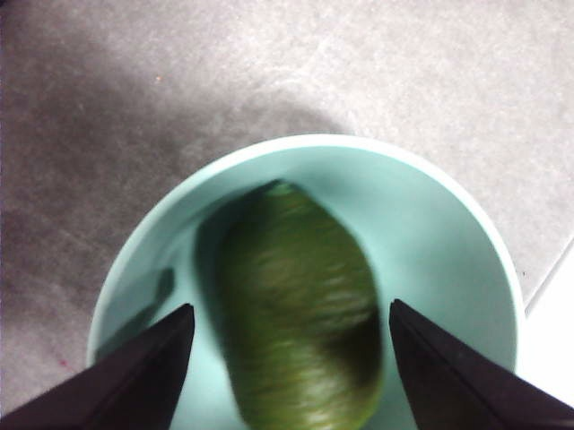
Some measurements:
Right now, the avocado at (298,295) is 1 cm from the gripper tips.
